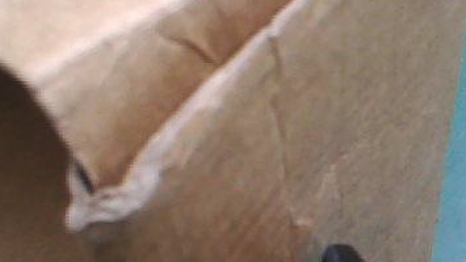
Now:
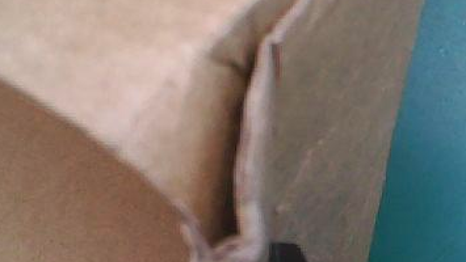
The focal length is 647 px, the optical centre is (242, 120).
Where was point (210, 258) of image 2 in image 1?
moved
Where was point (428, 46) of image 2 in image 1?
hidden
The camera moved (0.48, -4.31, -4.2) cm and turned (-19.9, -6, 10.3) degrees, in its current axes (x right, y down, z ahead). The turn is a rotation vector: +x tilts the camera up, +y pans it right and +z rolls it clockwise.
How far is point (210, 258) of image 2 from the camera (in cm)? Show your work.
Same point in image 1: it moved, so can't triangulate
Depth by eye ≈ 8.5 cm
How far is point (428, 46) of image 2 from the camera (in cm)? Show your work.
Same point in image 1: hidden, so can't triangulate
Depth by eye ≈ 29.8 cm
